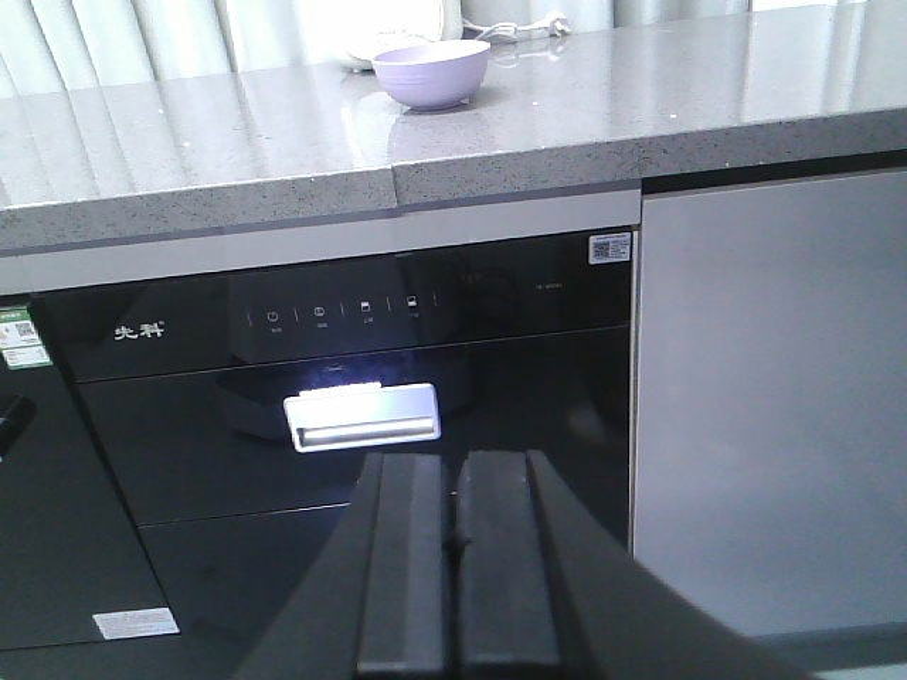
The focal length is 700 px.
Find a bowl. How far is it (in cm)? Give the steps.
Pixel: (432, 74)
Endpoints: (380, 85), (486, 67)
Apparent span = √((486 - 380)² + (85 - 67)²) = 108 px
Real span ≈ 11.8 cm
Distance from the camera = focal length · real span / apparent span = 700 · 11.8 / 108 = 76.5 cm
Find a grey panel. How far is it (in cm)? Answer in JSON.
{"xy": [773, 411], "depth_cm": 78.0}
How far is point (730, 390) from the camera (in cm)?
76.3
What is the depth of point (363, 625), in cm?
7.4
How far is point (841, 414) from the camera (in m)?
0.79
